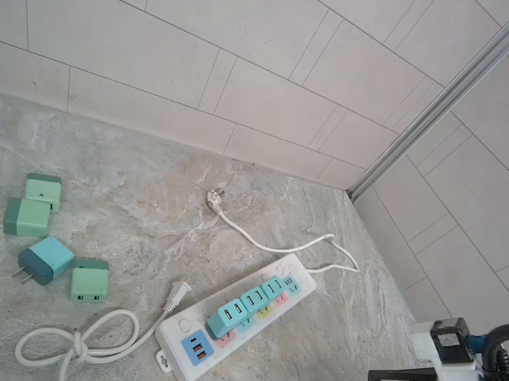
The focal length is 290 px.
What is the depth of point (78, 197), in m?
0.443
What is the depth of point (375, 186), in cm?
87.6
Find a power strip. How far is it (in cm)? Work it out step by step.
Pixel: (182, 333)
Edge pixels: (216, 292), (247, 340)
Size in the image = √((247 - 216)² + (340 - 292)²) = 57 px
Real size ≈ 7.6 cm
Depth = focal length · real size / size in the image = 290 · 7.6 / 57 = 38.7 cm
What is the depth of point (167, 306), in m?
0.396
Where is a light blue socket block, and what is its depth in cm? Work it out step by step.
Pixel: (232, 312)
Edge pixels: (210, 331), (243, 304)
Size in the image = √((243 - 210)² + (331 - 304)²) = 43 px
Real size ≈ 5.2 cm
Depth = focal length · real size / size in the image = 290 · 5.2 / 43 = 35.1 cm
